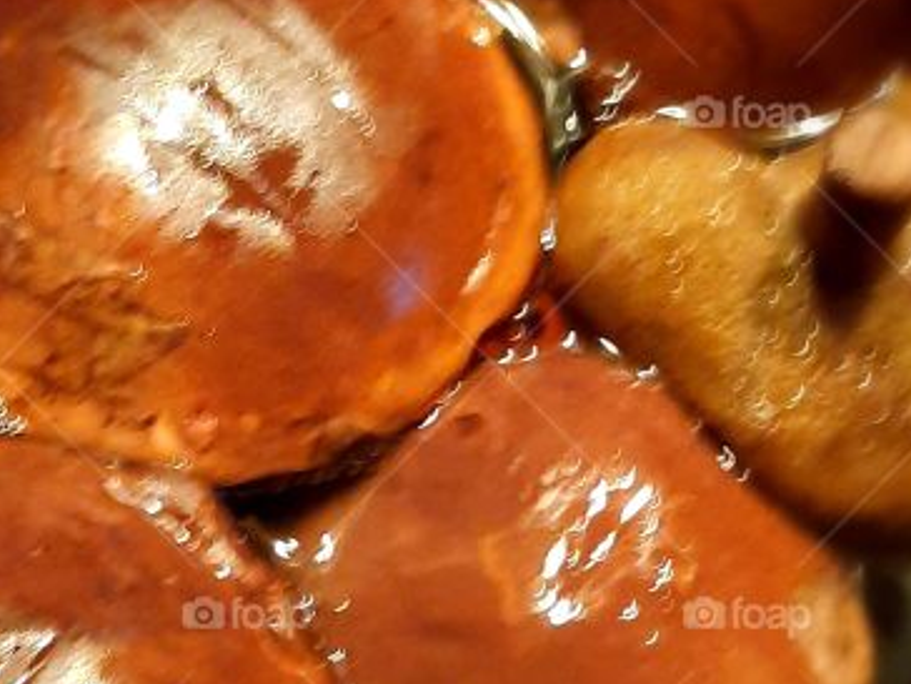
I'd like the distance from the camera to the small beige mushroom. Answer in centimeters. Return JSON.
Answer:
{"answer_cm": 34.4}
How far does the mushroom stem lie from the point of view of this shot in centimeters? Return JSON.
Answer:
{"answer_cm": 32.6}
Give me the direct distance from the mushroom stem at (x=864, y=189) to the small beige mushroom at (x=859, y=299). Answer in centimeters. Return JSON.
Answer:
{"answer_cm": 2.1}
